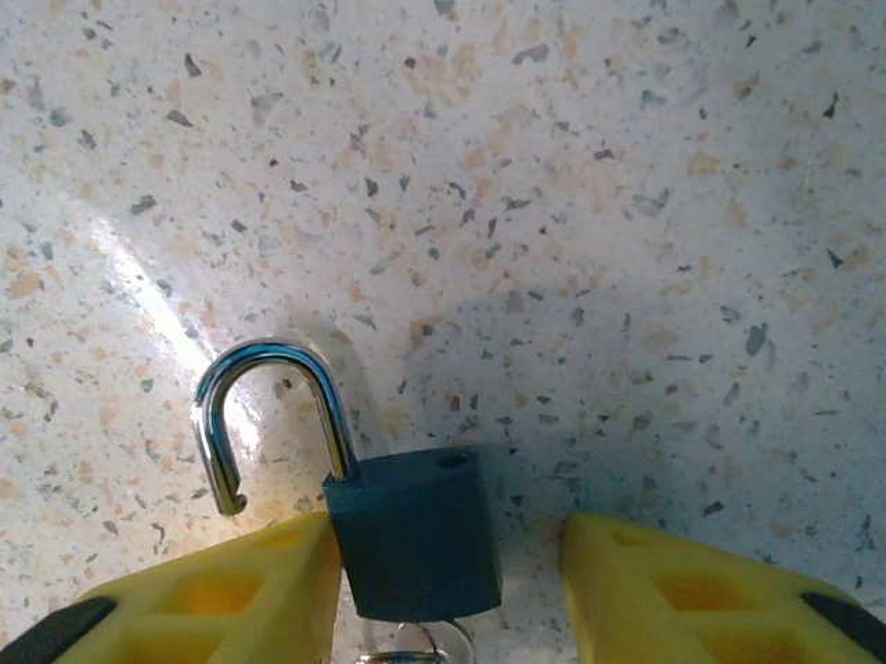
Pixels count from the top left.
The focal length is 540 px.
A sideways reach starts at the shackle at [270, 415] and ends at the padlock at [416, 533]. Which image direction is that, right or left?

Right.

To stop the padlock at [416, 533] from being pushed sideways into the shackle at [270, 415], which side of the padlock at [416, 533] should a stopper go on, right or left, as the camera sees it?

Left.

Tearing strips off a print of this image starting at its top, which of the shackle at [270, 415] or the padlock at [416, 533] is torn away first?

The shackle.

Pushing a blind up over this picture from the bottom, which disappears first: the padlock at [416, 533] or the shackle at [270, 415]?

The padlock.

